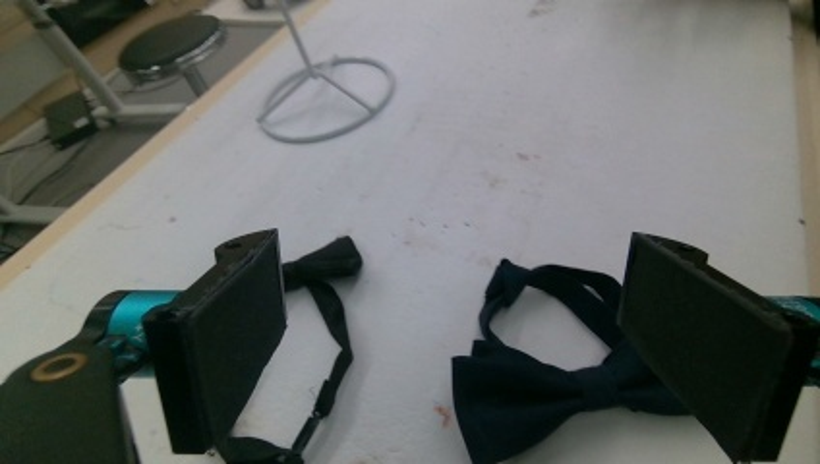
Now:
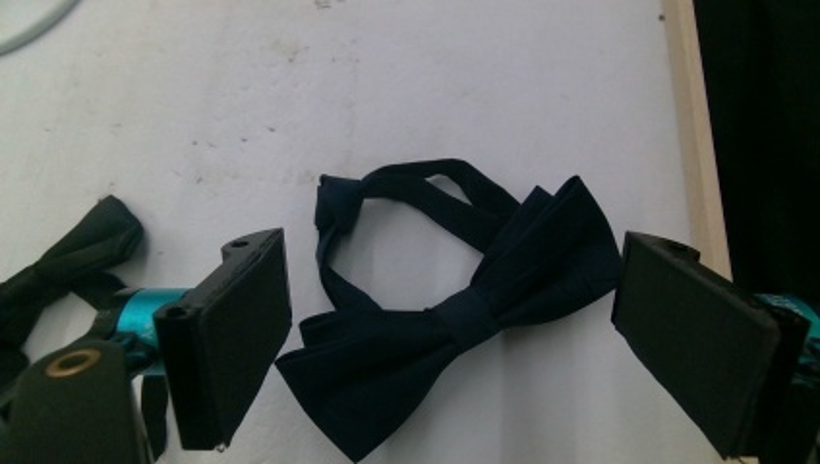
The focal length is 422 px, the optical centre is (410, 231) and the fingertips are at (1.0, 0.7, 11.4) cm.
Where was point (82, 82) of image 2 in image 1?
[349, 167]
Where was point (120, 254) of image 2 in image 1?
[348, 269]
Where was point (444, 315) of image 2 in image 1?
[577, 376]
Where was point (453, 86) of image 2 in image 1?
[610, 228]
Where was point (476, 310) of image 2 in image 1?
[605, 379]
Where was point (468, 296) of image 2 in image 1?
[599, 369]
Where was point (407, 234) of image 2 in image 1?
[552, 321]
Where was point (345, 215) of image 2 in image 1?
[514, 290]
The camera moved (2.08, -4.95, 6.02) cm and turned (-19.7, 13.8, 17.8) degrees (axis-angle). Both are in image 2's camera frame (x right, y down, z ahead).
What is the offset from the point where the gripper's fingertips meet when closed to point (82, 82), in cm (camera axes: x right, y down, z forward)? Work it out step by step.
Same point in image 1: (349, 167)
Lens distortion: small
With the camera's turn undone = (349, 167) rotated by (19.7, -13.8, -17.8) degrees = (180, 39)
Disparity in x = 180 - 82 = 98 px
Pixels from centre = 180 - 410 = -230 px
Depth = (focal length × move right - pixels from centre × move ahead) / disparity = (422 × 2.08 - (-230) × 6.02) / 98 = (877.76 - (-1384.6)) / 98 = 2262.36 / 98 = 23.1 cm
Right of the camera ≈ -18.2 cm
Down from the camera ≈ -8.3 cm
From the fingertips = (right, down, depth) - fingertips = (-18.2, -8.3, 23.1) - (1.0, 0.7, 11.4) = (-19.2, -9.0, 11.7) cm
Between the fingers? no
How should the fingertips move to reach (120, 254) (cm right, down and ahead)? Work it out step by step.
Same point in image 1: (348, 269)
Lens distortion: small
With the camera's turn undone = (348, 269) rotated by (19.7, -13.8, -17.8) degrees = (229, 157)
Disparity in x = 229 - 120 = 109 px
Pixels from centre = 229 - 410 = -181 px
Depth = (focal length × move right - pixels from centre × move ahead) / disparity = (422 × 2.08 - (-181) × 6.02) / 109 = (877.76 - (-1089.62)) / 109 = 1967.38 / 109 = 18.0 cm
Right of the camera ≈ -12.5 cm
Down from the camera ≈ 1.0 cm
From the fingertips = (right, down, depth) - fingertips = (-12.5, 1.0, 18.0) - (1.0, 0.7, 11.4) = (-13.5, 0.3, 6.6) cm
Between the fingers? no
